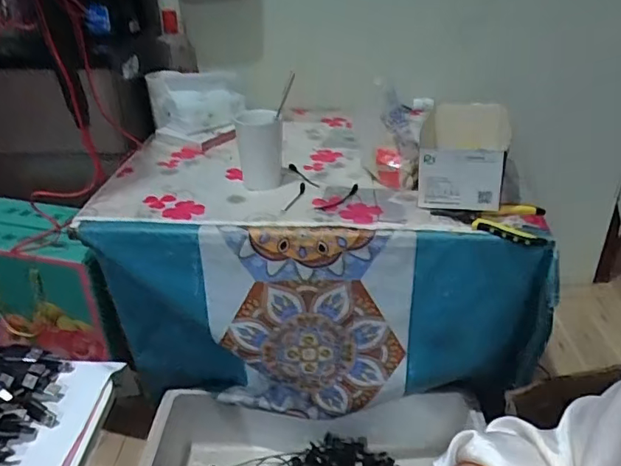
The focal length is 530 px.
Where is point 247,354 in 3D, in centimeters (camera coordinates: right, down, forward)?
(-10.4, 20.1, 87.5)

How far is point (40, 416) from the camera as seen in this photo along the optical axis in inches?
19.79

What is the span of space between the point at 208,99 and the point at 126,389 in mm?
653

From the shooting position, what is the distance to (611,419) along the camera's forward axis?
0.294 m

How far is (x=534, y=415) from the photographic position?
0.827 m

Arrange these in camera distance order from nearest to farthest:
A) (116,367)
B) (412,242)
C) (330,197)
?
(116,367) → (412,242) → (330,197)

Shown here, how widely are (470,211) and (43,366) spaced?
1.981 feet

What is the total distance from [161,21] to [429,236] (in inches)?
29.34

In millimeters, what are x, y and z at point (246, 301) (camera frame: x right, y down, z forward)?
(-100, 107, 828)

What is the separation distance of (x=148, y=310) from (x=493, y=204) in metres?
0.574

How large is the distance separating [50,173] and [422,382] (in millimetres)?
795

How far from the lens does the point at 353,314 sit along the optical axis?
838mm

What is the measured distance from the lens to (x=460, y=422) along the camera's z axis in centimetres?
103.0

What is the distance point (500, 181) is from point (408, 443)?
1.871 feet

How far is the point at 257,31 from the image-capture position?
1.145 metres

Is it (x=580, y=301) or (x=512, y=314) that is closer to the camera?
(x=512, y=314)

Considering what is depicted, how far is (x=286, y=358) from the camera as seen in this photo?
87.4 cm

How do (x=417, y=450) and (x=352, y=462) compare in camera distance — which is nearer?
(x=352, y=462)

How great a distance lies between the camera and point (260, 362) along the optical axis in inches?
34.78

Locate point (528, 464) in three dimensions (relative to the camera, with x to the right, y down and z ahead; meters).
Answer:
(0.132, 0.140, 0.321)

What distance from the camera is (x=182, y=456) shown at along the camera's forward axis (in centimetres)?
103.3

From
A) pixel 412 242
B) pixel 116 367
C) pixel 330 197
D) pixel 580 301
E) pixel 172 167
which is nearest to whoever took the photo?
pixel 116 367
